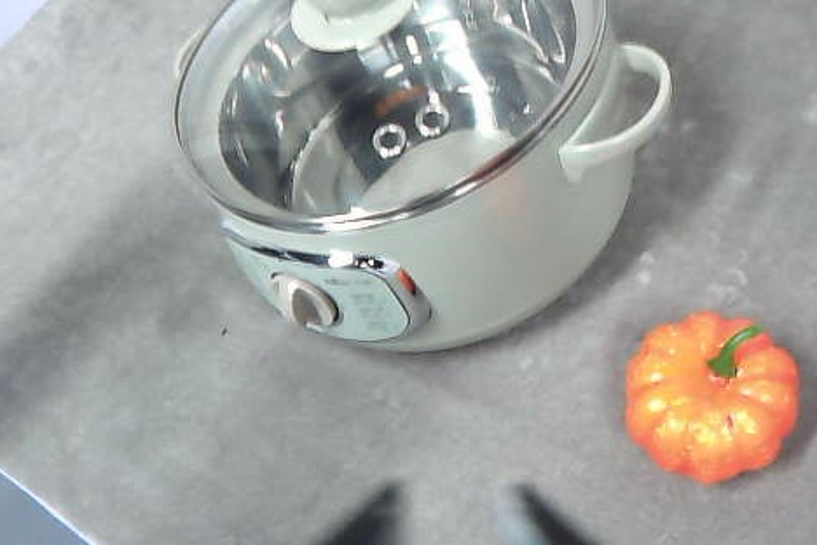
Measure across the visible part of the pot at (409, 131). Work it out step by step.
Physical size ≈ 22.8 cm
Endpoints: (234, 255), (604, 1)
Apparent size = √((604 - 234)² + (255 - 1)²) = 449 px
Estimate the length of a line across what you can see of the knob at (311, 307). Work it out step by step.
Physical size ≈ 3.6 cm
Endpoints: (273, 288), (336, 320)
Apparent size = √((336 - 273)² + (320 - 288)²) = 71 px
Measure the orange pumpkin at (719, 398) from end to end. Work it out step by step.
Physical size ≈ 7.6 cm
Endpoints: (628, 395), (799, 401)
Apparent size = √((799 - 628)² + (401 - 395)²) = 171 px
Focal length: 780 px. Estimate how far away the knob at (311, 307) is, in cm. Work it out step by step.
Distance = focal length · physical size / apparent size = 780 · 3.6 / 71 = 39.5 cm
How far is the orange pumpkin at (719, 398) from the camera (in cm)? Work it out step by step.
Distance = focal length · physical size / apparent size = 780 · 7.6 / 171 = 34.7 cm
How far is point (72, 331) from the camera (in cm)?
57.6
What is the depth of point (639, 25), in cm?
57.1
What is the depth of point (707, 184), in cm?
48.4
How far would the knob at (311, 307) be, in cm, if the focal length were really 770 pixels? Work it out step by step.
Distance = focal length · physical size / apparent size = 770 · 3.6 / 71 = 39.0 cm
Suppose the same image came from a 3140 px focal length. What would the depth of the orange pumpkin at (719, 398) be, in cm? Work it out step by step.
Distance = focal length · physical size / apparent size = 3140 · 7.6 / 171 = 139.6 cm
